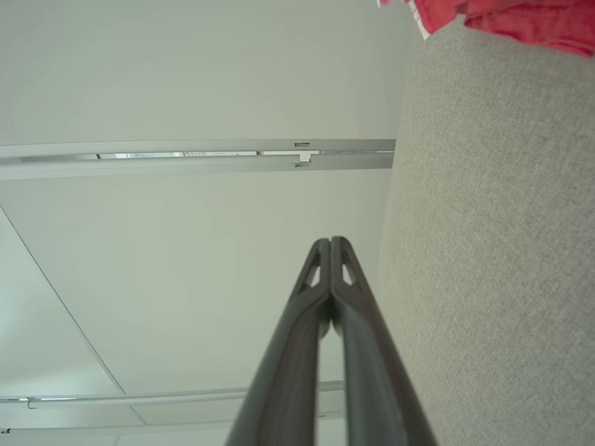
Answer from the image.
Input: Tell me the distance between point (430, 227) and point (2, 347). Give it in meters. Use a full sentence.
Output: The Euclidean distance from point (430, 227) to point (2, 347) measures 1.399 m.
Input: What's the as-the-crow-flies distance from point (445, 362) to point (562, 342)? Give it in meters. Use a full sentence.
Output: A string stretched from point (445, 362) to point (562, 342) would measure 0.127 m.
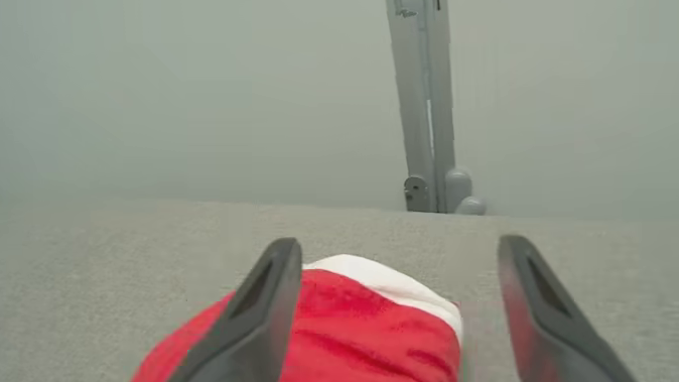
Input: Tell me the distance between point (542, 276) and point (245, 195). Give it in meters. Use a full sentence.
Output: The Euclidean distance from point (542, 276) to point (245, 195) measures 0.819 m.
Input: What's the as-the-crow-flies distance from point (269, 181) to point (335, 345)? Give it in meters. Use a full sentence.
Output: A string stretched from point (269, 181) to point (335, 345) would measure 0.625 m.
